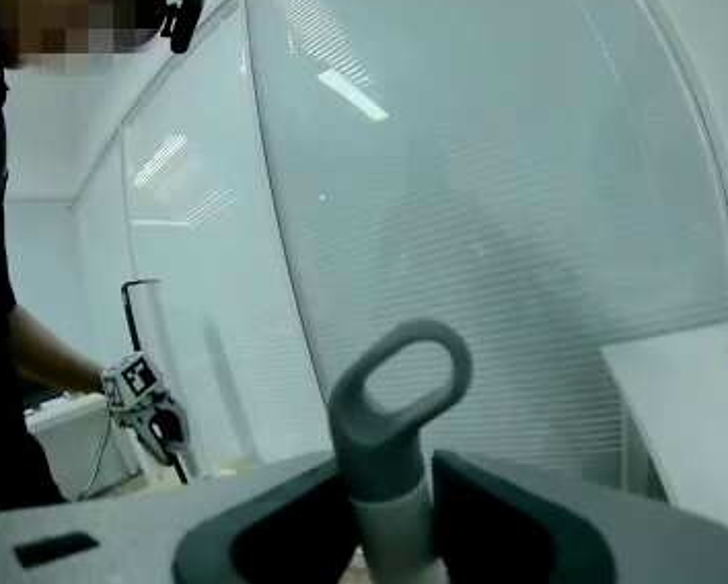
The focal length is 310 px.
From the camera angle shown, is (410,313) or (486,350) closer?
(486,350)

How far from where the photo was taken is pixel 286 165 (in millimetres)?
948

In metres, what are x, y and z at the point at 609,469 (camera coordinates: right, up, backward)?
(0.612, -0.454, -0.573)

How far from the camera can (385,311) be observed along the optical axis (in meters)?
0.843

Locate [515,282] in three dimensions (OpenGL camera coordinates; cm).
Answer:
(34.7, 2.3, -66.4)

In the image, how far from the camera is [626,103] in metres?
0.477

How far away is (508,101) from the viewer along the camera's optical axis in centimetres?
61.0

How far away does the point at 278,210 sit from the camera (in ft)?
3.224

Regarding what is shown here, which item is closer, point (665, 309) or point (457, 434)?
point (665, 309)

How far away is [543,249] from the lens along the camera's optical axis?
0.621 m

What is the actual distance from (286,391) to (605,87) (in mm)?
1274

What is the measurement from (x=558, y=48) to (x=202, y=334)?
5.120 feet

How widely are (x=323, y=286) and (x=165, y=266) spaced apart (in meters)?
0.956

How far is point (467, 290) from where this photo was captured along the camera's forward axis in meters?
0.724

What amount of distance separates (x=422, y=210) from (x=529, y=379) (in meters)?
0.496

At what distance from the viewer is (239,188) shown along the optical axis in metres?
1.063

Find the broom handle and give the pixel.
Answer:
[393, 498]
